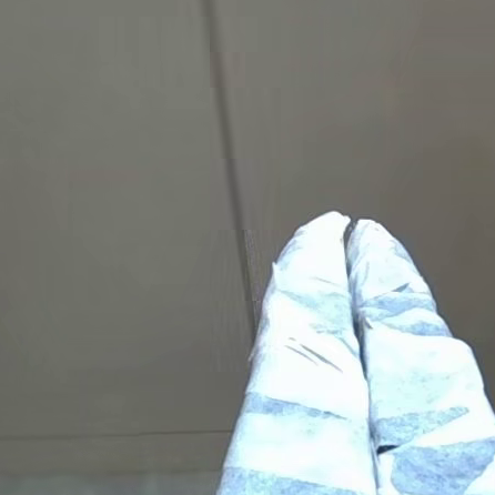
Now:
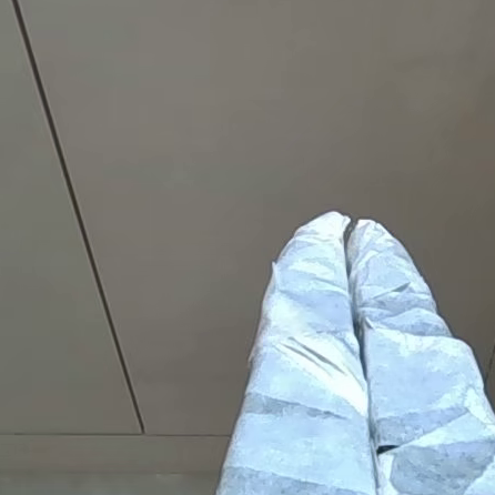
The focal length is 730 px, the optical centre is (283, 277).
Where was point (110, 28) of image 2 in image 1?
[302, 20]
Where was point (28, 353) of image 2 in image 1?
[166, 352]
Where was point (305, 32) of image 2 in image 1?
[494, 17]
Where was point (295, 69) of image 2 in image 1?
[478, 54]
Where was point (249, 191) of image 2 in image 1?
[412, 179]
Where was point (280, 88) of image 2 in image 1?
[460, 74]
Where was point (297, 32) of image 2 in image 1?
[486, 17]
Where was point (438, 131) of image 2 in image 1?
out of view
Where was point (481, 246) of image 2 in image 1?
out of view
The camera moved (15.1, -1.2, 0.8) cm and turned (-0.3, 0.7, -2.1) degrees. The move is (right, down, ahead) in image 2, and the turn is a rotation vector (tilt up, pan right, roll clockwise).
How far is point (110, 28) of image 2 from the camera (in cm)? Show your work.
Same point in image 1: (302, 20)
Lens distortion: small
Without the rotation = (302, 20) rotated by (0.3, -0.7, 2.1) degrees = (303, 16)
Parallax in x = 303 - 110 = 193 px
Pixels from centre = 303 - 283 = 20 px
Depth = (focal length · move right - pixels from centre · move ahead) / parallax = (730 · 15.1 - 20 · 0.8) / 193 = (11023 - 16) / 193 = 11007 / 193 = 57.0 cm
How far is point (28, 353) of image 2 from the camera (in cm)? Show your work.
Same point in image 1: (166, 352)
Lens distortion: small
Without the rotation = (166, 352) rotated by (0.3, -0.7, 2.1) degrees = (154, 344)
Parallax in x = 154 - 28 = 126 px
Pixels from centre = 154 - 283 = -129 px
Depth = (focal length · move right - pixels from centre · move ahead) / parallax = (730 · 15.1 - (-129) · 0.8) / 126 = (11023 - (-103.2)) / 126 = 11126.2 / 126 = 88.3 cm
